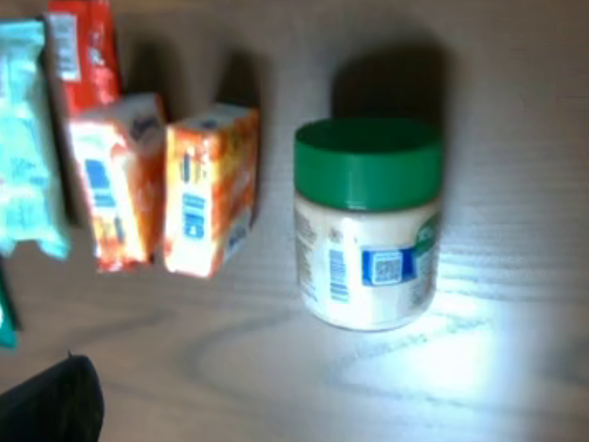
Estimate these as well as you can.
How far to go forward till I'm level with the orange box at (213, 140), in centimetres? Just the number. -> 15.3
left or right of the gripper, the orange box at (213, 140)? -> left
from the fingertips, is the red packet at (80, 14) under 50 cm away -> Yes.
